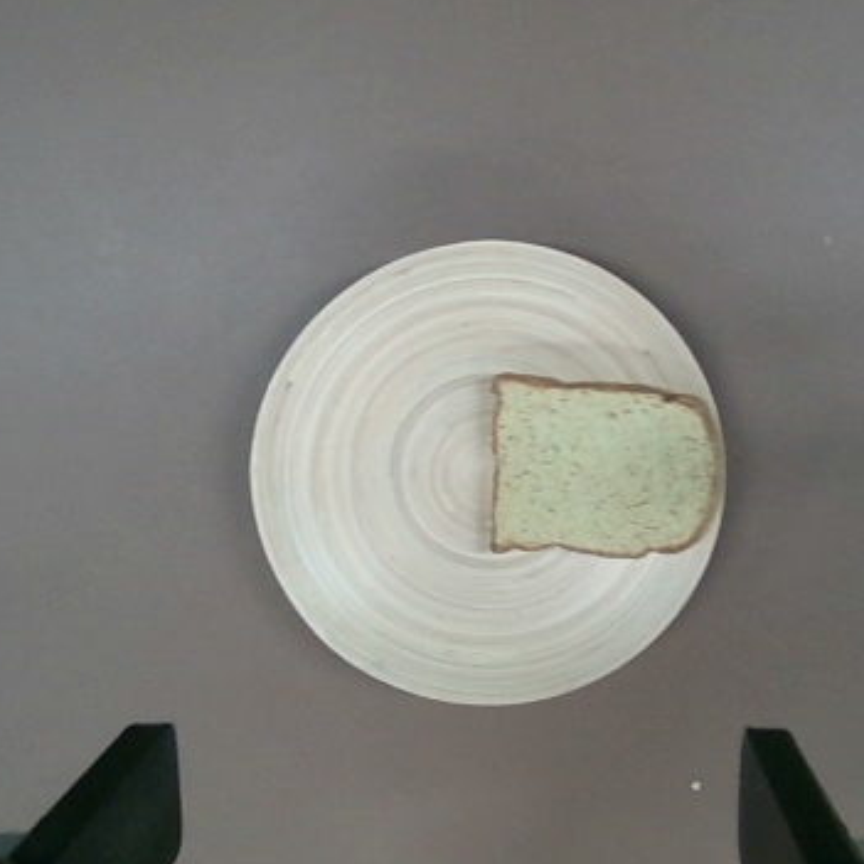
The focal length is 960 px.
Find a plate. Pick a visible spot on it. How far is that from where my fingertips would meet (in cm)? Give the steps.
Where the fingertips would meet: pixel (459, 784), depth ≈ 16.4 cm
Plate: pixel (372, 468), depth ≈ 63.2 cm
Forward = object depth - fingertip depth = 63.2 - 16.4 = 46.8 cm
Right of the fingertips ≈ -8.7 cm
Down from the fingertips ≈ -3.3 cm
Total distance = sqrt(forward^2 + right^2 + down^2) = sqrt(46.8^2 + (-8.7)^2 + (-3.3)^2) = 47.7 cm
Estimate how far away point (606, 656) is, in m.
0.638
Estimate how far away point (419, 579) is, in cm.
64.2
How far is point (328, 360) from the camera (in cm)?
61.3
